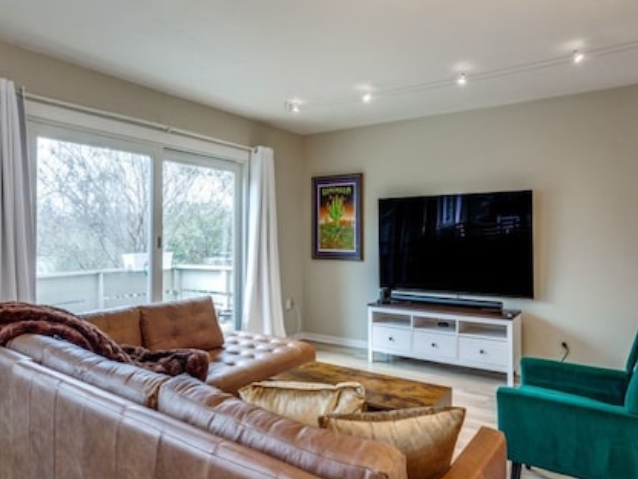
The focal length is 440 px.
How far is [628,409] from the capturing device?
1.79m

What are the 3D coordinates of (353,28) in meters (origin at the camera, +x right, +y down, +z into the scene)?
(0.20, -1.25, 2.60)

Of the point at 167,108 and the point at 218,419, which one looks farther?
the point at 167,108

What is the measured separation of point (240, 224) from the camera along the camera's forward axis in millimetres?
4632

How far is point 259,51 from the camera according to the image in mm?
2910

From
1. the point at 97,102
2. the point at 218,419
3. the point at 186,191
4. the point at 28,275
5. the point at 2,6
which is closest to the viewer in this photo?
the point at 218,419

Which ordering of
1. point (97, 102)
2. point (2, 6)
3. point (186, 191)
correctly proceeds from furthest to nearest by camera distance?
point (186, 191) → point (97, 102) → point (2, 6)

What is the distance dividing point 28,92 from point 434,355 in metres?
3.77

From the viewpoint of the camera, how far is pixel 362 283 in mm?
4959

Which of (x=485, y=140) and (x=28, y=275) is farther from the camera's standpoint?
(x=485, y=140)

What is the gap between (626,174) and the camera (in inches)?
142

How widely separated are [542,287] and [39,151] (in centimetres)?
413

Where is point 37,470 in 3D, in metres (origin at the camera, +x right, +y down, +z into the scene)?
(-0.99, 0.81, 1.57)

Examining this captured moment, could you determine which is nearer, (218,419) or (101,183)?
(218,419)

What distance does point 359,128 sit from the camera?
16.1 ft

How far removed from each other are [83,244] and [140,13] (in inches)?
67.2

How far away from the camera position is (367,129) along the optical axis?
16.0 feet

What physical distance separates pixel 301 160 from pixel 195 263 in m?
1.89

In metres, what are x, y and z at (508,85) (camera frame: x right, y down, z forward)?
(1.52, -1.24, 3.57)

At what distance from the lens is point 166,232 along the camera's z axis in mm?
3857

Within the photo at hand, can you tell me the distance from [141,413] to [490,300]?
141 inches

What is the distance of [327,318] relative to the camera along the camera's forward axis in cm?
521

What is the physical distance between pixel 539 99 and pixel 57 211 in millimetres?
4009
